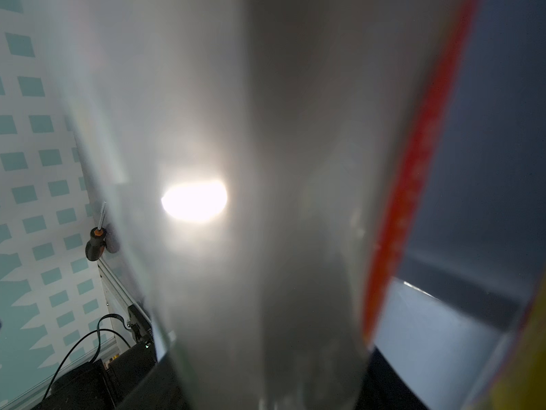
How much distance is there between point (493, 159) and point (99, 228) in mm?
540

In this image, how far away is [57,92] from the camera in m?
0.435

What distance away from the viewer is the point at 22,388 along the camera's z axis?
0.530 metres

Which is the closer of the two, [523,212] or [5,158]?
[523,212]

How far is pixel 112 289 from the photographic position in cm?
51.5

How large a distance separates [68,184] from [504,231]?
2.165 feet

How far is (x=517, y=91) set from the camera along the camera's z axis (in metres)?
0.071

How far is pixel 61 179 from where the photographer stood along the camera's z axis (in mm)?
474

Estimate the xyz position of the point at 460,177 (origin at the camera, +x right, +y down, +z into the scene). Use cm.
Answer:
(6.9, -1.0, 8.5)

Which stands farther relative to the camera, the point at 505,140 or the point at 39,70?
the point at 39,70

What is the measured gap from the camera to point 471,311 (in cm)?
9.4

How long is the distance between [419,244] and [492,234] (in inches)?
0.93

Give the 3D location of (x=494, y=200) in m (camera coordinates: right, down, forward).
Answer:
(0.077, -0.002, 0.081)

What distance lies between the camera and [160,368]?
0.223ft

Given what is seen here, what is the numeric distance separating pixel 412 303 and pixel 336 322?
4.8 cm

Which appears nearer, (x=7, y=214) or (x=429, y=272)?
(x=429, y=272)

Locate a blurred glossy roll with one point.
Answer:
(248, 213)

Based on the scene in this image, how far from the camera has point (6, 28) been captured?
37.0cm
